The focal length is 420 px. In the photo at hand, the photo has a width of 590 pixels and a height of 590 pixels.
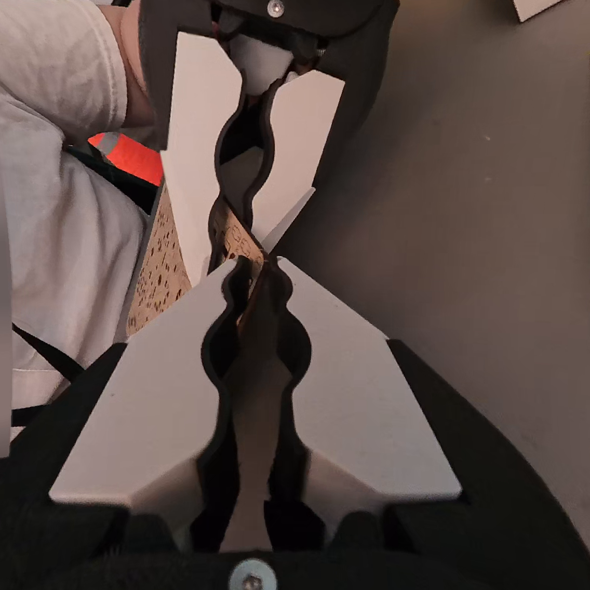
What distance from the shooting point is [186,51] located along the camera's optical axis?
0.478 ft

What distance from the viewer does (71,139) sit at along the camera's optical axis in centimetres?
39.0

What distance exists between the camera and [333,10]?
5.87 inches

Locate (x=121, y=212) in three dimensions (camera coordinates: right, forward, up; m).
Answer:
(-0.167, 0.383, 0.078)

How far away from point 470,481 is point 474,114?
0.184 meters

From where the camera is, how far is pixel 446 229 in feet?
0.614

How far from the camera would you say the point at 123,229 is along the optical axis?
37.7 cm

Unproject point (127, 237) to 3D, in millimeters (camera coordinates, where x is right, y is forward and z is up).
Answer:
(-159, 379, 53)

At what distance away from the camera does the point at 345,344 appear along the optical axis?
0.312ft

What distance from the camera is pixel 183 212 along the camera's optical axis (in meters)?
0.162

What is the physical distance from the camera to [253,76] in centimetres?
17.6

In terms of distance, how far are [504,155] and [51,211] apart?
31.5 centimetres

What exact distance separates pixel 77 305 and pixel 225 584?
330 millimetres

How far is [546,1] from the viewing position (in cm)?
19.6

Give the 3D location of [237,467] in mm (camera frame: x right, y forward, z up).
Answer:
(-30, 208, -87)
